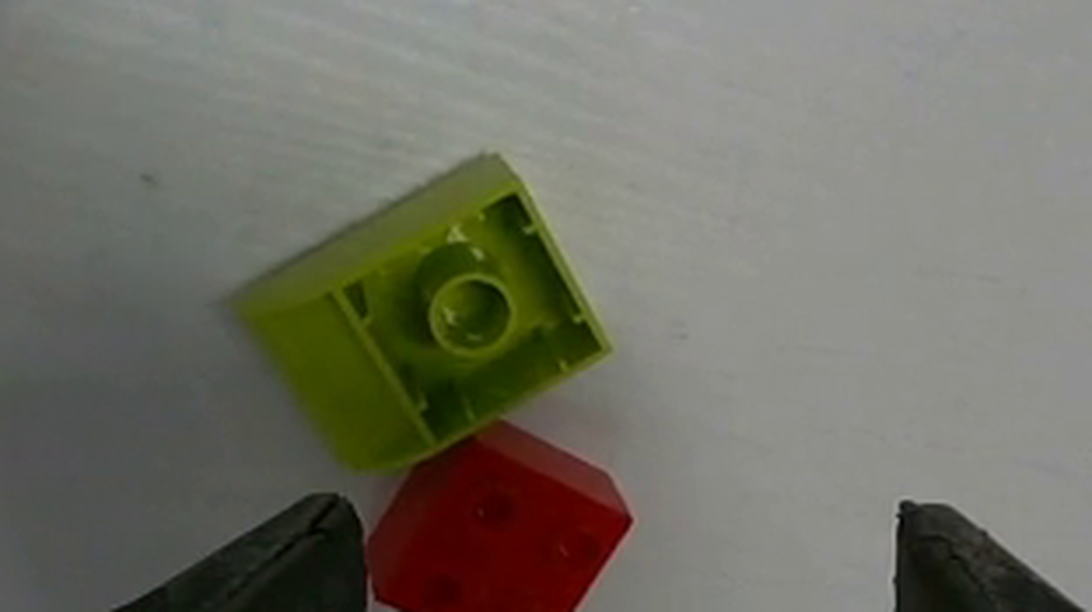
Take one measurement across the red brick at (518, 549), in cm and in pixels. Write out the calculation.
Physical size ~ 3.5 cm
Opposite edges: (400, 490), (590, 586)
Size in pixels = sqrt((590 - 400)**2 + (586 - 490)**2) = 213 px
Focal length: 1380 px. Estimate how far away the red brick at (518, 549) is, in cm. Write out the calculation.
Distance from the camera = focal length * physical size / size in pixels = 1380 * 3.5 / 213 = 22.7 cm
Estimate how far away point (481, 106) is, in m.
0.216
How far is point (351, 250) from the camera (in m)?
0.204
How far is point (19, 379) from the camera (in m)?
0.211
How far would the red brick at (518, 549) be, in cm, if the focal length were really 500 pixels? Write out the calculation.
Distance from the camera = focal length * physical size / size in pixels = 500 * 3.5 / 213 = 8.2 cm
